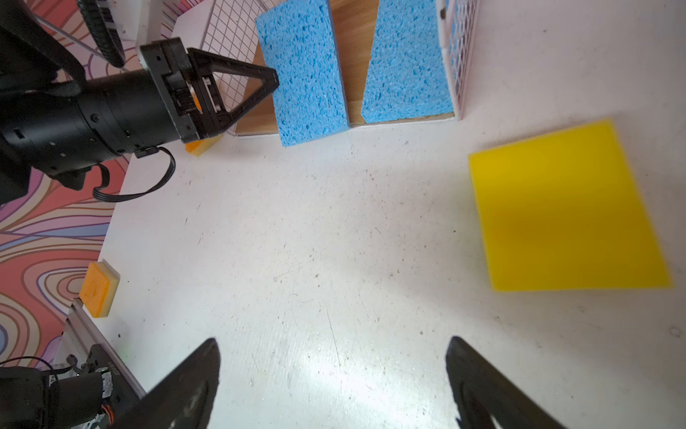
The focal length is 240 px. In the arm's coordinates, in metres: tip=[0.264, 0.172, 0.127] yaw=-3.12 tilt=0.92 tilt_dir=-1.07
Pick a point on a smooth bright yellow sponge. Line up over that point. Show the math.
Smooth bright yellow sponge: at (568, 231)
Going straight down, the gripper lands at: (402, 323)
Error right in the picture ≈ 0.102 m
Error up in the picture ≈ 0.049 m
Picture right, in the arm's axes = (cos(yaw), sin(yaw)) = (cos(-3.12), sin(-3.12)) = (-1.000, -0.022)
Picture up, in the arm's axes = (-sin(yaw), cos(yaw)) = (0.022, -1.000)
Move = error right × picture right + error up × picture up = 0.102 × (-1.000, -0.022) + 0.049 × (0.022, -1.000) = (-0.101, -0.051) m
Target = tip + move = (0.264, 0.172) + (-0.101, -0.051) = (0.163, 0.121) m
Length of the move = √((-0.101)² + (-0.051)²) = 0.113 m
Lined up already (within 0.02 m)? 0.113 ≥ 0.02, so no
